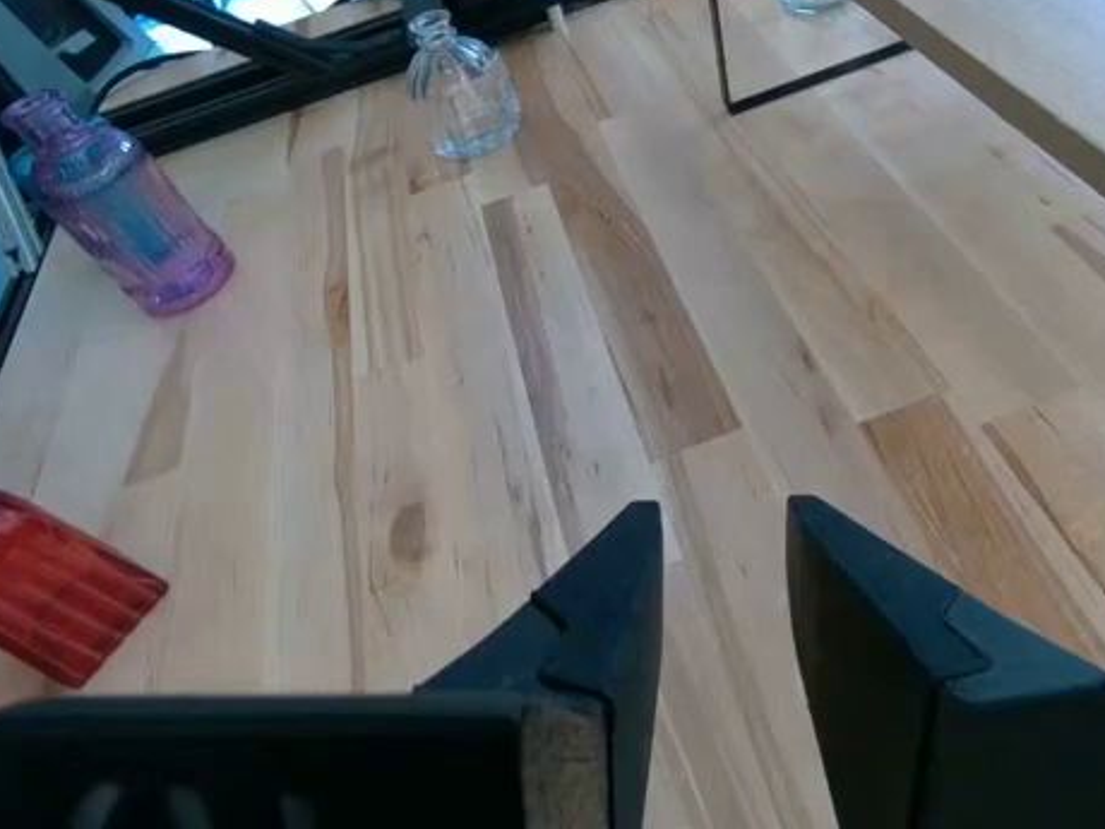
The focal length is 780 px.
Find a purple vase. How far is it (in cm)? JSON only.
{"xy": [111, 195], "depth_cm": 43.2}
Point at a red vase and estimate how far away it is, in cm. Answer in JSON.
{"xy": [8, 573], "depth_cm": 29.5}
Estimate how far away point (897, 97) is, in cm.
47.3
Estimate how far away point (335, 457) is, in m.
0.380
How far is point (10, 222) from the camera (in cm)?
55.0
